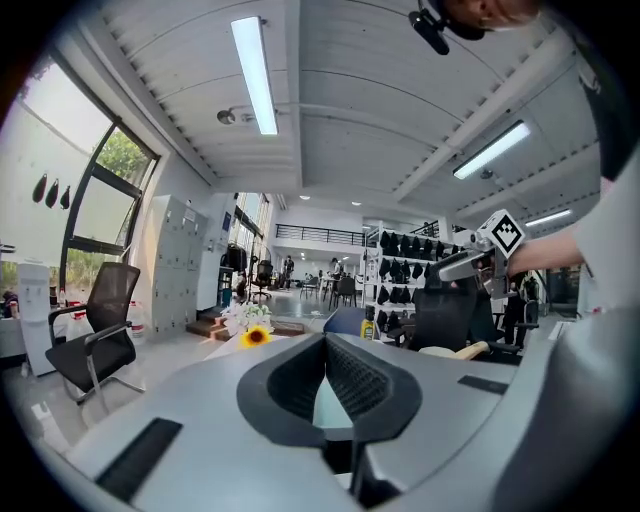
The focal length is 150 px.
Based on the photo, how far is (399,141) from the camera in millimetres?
1602

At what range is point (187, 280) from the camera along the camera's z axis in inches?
70.42

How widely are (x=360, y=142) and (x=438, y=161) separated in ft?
3.67

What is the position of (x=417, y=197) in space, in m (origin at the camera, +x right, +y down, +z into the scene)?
(2.061, -1.320, 2.843)

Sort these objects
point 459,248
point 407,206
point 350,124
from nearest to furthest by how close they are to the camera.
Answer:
point 350,124
point 459,248
point 407,206

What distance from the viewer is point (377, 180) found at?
255.2 centimetres

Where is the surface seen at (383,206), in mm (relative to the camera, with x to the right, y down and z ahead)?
(1250, -1062, 2894)

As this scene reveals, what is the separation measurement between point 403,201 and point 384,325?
8.213 feet

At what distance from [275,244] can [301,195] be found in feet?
8.19

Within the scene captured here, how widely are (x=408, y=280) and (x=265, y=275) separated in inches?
144.87

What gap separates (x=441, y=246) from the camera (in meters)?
2.30

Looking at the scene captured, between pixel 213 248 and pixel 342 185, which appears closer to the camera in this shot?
pixel 213 248

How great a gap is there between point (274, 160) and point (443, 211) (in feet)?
12.47

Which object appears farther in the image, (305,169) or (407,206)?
(407,206)

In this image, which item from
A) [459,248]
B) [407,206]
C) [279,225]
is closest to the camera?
[459,248]

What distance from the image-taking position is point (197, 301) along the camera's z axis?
2.01 metres

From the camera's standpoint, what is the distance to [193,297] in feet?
6.30

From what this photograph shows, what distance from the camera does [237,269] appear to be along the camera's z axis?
369.8 centimetres

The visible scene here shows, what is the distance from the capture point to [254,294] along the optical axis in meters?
4.22

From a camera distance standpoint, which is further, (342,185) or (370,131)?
(342,185)

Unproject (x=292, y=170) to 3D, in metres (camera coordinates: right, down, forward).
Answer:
(-0.547, -1.594, 2.493)

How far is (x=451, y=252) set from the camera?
2.42 m

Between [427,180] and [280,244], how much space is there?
431.4cm
